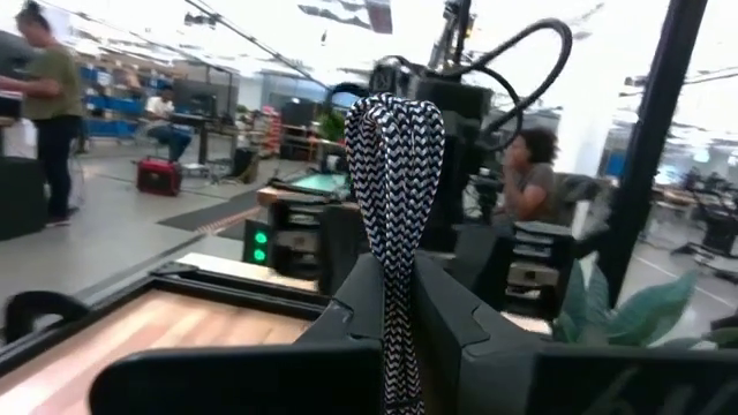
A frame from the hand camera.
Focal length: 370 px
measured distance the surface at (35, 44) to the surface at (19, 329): 11.4 ft.
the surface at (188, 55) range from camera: 15.9 ft.
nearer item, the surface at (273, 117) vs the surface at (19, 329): The surface at (19, 329).
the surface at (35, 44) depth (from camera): 9.3 ft.
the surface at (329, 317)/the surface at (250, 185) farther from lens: The surface at (250, 185).
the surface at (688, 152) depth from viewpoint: 13.4 ft.
